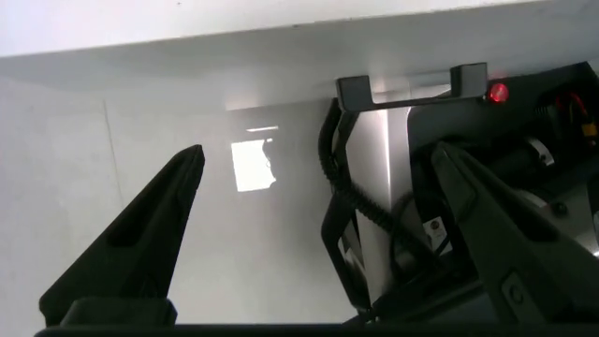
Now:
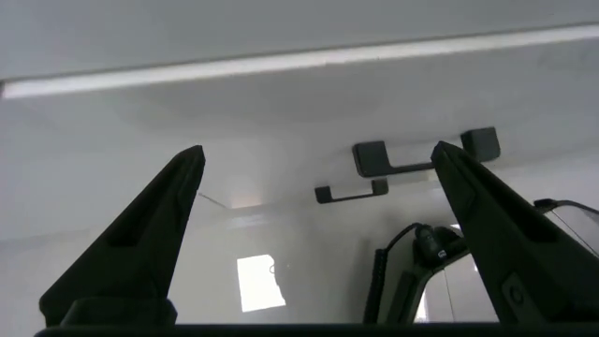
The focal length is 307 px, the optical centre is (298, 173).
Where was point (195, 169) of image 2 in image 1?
on the gripper
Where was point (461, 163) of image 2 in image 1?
on the gripper
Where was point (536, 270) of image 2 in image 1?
on the gripper
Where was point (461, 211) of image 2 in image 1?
on the gripper
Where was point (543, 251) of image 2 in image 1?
on the gripper
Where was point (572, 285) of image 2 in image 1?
on the gripper
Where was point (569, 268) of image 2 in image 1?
on the gripper
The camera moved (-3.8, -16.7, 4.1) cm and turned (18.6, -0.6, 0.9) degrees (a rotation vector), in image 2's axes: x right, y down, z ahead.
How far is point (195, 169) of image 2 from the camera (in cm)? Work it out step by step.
Same point in image 1: it moves with the camera, so can't triangulate
Depth ≈ 11.7 cm
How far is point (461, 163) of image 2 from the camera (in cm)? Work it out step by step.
Same point in image 1: it moves with the camera, so can't triangulate
Depth ≈ 11.2 cm
